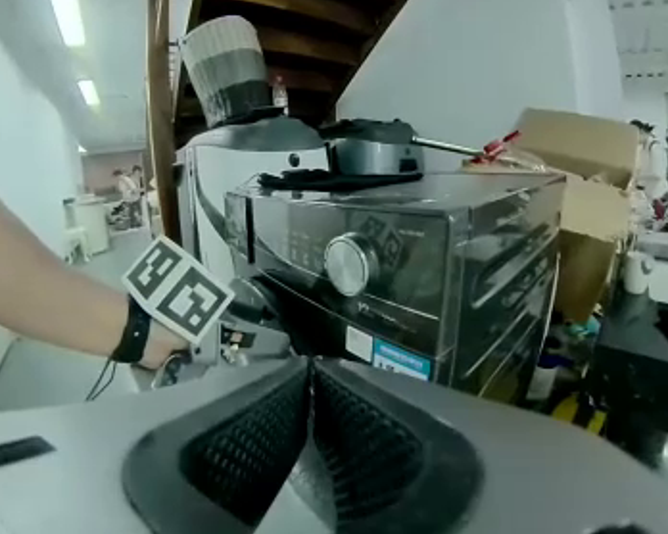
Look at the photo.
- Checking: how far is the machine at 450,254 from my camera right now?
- 23.4 centimetres
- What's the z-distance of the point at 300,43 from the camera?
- 145.1 centimetres
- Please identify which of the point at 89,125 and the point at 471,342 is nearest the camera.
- the point at 471,342
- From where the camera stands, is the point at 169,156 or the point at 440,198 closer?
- the point at 440,198
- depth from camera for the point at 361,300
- 32.1 centimetres
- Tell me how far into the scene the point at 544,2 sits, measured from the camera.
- 92.2 centimetres
